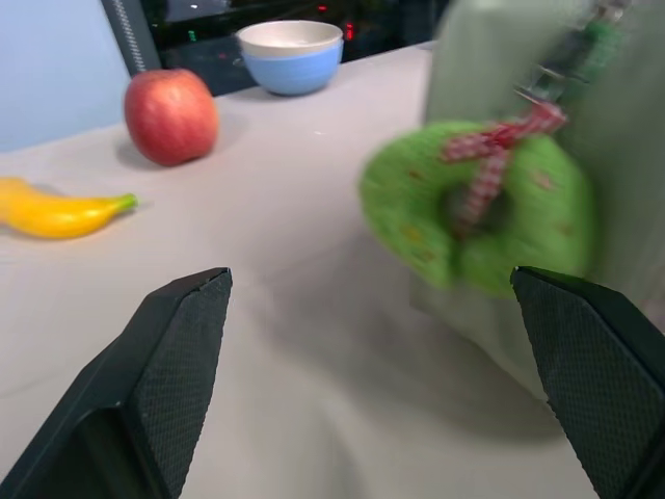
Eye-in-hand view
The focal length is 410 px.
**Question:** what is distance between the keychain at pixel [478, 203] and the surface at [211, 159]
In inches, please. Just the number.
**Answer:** 13.4

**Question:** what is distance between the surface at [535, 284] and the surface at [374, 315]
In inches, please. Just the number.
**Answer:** 5.3

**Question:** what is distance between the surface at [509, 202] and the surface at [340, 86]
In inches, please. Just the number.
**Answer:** 18.6

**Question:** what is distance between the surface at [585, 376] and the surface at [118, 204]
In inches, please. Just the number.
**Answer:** 13.8

